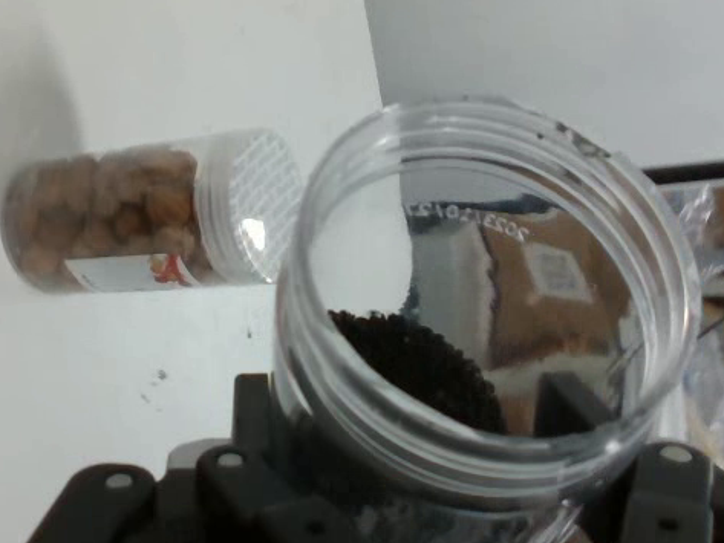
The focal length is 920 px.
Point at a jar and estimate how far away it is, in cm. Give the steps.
Position in the image: (196, 210)
Edges: (148, 145), (157, 287)
Span in pixels = √((157 − 148)² + (287 − 145)²) = 142 px
True span ≈ 6.0 cm
Distance = focal length × true span / span in pixels = 920 × 6.0 / 142 = 38.9 cm
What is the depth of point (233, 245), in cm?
35.9
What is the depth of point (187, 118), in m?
0.542
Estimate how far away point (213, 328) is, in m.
0.558
